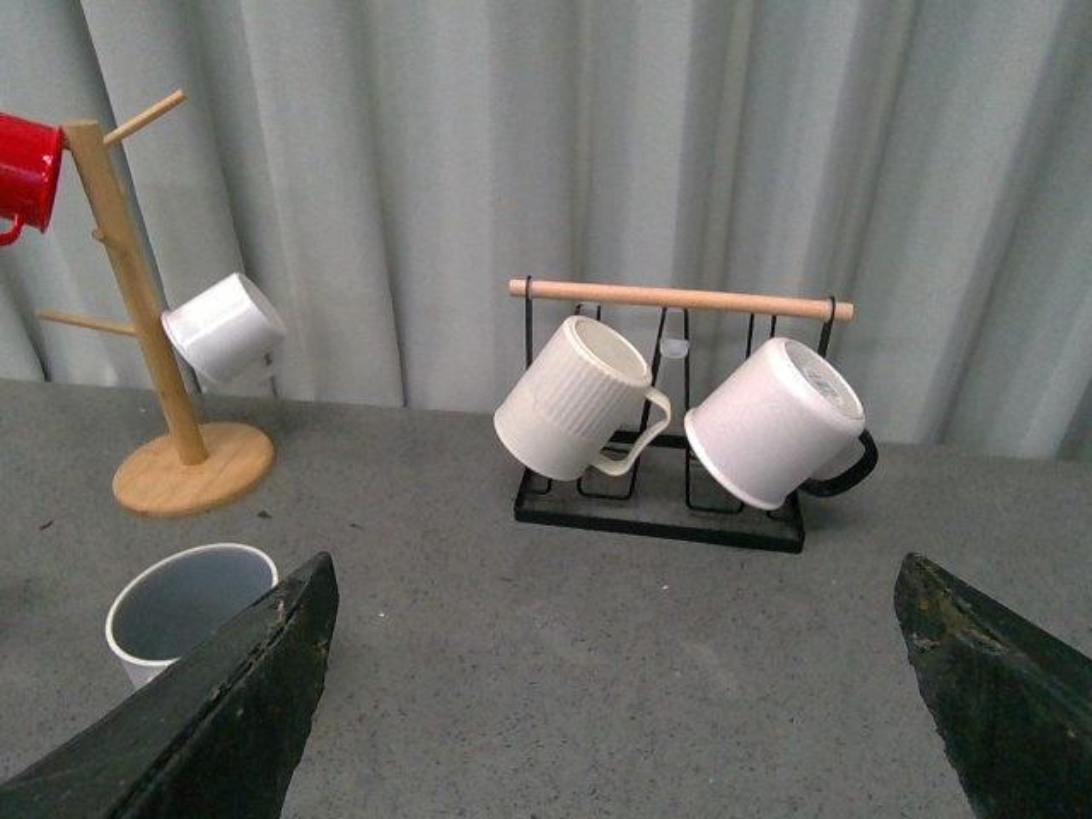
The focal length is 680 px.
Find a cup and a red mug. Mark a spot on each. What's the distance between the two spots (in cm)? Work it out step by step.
Cup: pixel (589, 379), depth ≈ 45.4 cm
Red mug: pixel (31, 145), depth ≈ 42.2 cm
Offset in the image plane ≈ 38.0 cm
Depth offset = 45.4 - 42.2 = 3.2 cm
Distance = sqrt(offset in the image plane^2 + depth offset^2) = sqrt(38.0^2 + 3.2^2) = 38.1 cm
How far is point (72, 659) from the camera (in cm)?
42.7
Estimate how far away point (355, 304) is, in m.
0.638
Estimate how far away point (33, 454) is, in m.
0.625
